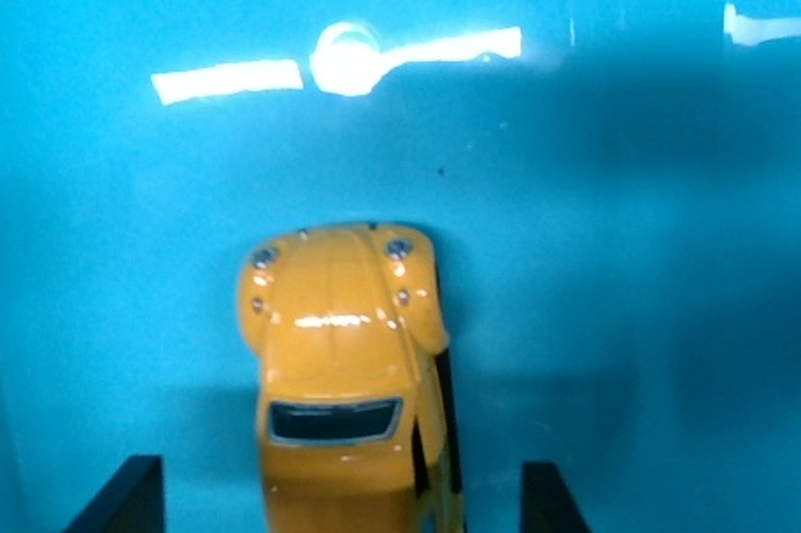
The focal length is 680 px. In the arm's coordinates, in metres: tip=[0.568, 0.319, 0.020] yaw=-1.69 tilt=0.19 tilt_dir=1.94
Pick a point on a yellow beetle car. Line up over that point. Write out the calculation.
Yellow beetle car: pixel (351, 426)
Going straight down, the gripper lands at: (343, 506)
Offset right in the image: about 0.008 m
Offset up in the image: about 0.029 m
Image right, in the arm's axes = (cos(yaw), sin(yaw)) = (cos(-1.69), sin(-1.69)) = (-0.119, -0.993)
Image up, in the arm's axes = (-sin(yaw), cos(yaw)) = (0.993, -0.119)
Move = offset right * image right + offset up * image up = 0.008 * (-0.119, -0.993) + 0.029 * (0.993, -0.119) = (0.028, -0.011) m
Target = tip + move = (0.568, 0.319) + (0.028, -0.011) = (0.596, 0.308) m
Distance to move = sqrt(0.028^2 + (-0.011)^2) = 0.030 m
Lined up to begin with (within 0.02 m)? 0.030 >= 0.02, so no
